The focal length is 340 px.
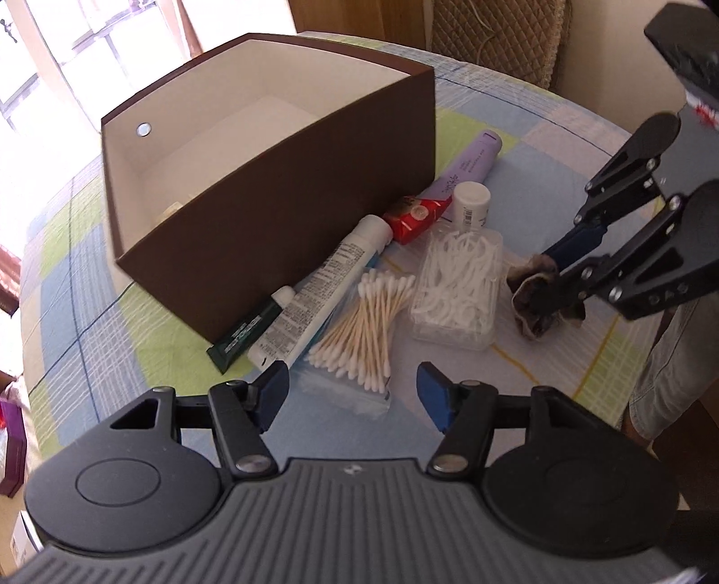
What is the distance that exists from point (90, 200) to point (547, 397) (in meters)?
0.613

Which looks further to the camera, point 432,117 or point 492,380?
point 432,117

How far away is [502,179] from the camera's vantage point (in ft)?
0.941

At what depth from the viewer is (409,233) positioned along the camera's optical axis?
0.229m

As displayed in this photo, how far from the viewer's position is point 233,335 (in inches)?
9.27

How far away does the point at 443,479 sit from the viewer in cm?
5.5

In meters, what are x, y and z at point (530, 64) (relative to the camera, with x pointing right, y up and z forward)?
(0.460, 0.577, 0.635)

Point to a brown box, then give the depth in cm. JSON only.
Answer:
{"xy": [279, 215], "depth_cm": 20.3}

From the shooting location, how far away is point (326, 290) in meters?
0.227

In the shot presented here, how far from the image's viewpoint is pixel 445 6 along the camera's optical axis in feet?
2.248

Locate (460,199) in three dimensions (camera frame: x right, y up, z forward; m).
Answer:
(0.075, 0.061, 0.220)

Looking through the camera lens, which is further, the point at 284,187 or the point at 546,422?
the point at 284,187

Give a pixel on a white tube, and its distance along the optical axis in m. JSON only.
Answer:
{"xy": [324, 287], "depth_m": 0.228}

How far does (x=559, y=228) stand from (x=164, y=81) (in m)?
0.496

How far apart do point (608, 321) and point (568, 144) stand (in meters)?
0.226

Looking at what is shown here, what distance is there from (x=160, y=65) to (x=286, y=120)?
5.379 feet

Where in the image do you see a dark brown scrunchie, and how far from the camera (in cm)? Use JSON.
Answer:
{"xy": [534, 306], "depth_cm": 17.9}

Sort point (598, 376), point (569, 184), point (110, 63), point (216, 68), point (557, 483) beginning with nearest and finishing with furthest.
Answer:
point (557, 483)
point (598, 376)
point (569, 184)
point (216, 68)
point (110, 63)

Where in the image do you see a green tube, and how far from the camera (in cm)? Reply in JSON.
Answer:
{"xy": [245, 330], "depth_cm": 23.5}

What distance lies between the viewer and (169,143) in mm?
401

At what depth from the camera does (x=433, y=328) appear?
0.204 m
